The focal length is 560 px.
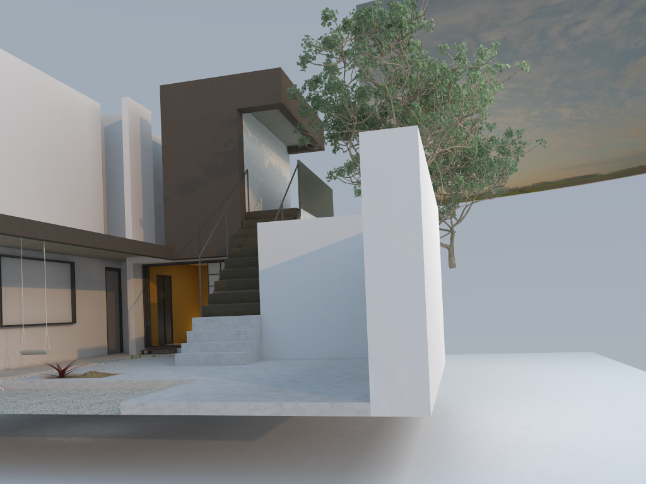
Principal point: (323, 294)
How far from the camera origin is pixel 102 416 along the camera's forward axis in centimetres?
873

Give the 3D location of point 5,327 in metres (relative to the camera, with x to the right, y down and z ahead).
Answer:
(-5.64, 0.58, 9.91)

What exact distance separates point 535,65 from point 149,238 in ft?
50.8

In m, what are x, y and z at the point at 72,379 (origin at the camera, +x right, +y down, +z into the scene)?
(-3.29, 1.11, 7.30)

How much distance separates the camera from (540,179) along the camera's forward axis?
20163 millimetres

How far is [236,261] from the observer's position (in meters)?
10.5

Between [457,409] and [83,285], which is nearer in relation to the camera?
[457,409]

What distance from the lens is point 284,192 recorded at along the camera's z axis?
14.5 meters

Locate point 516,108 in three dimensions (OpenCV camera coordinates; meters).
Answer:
(7.19, -6.90, 20.64)

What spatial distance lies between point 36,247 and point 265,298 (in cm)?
452

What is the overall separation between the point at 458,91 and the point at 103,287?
8657mm

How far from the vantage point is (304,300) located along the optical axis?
8.91m

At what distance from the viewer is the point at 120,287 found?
43.8 ft

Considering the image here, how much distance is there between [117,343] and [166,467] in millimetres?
8248

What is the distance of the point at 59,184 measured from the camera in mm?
11424

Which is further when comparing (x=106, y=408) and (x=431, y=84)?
(x=431, y=84)

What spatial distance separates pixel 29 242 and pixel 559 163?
1727 cm

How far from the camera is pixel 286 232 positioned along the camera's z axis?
29.5ft

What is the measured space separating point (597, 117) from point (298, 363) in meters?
16.1

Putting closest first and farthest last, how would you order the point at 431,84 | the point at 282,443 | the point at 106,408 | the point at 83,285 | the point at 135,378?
the point at 106,408 < the point at 282,443 < the point at 135,378 < the point at 431,84 < the point at 83,285

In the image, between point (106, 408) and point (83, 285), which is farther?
point (83, 285)

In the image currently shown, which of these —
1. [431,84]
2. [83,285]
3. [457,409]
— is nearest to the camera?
[457,409]

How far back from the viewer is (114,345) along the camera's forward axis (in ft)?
42.9
